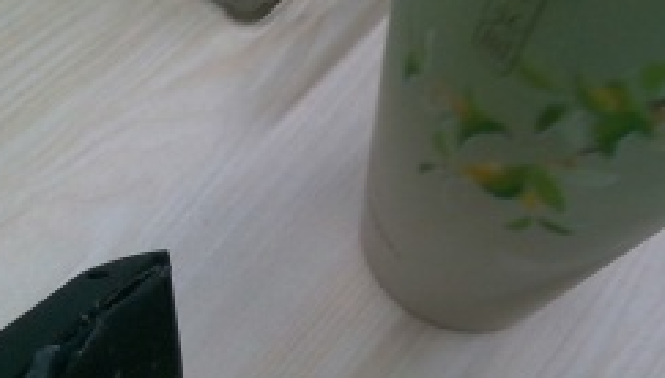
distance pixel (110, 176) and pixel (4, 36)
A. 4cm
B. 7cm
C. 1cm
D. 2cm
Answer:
B
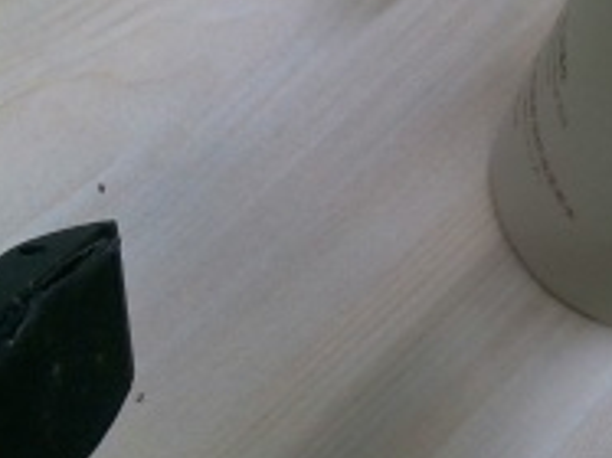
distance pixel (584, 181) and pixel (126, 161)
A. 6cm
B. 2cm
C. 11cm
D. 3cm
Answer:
C
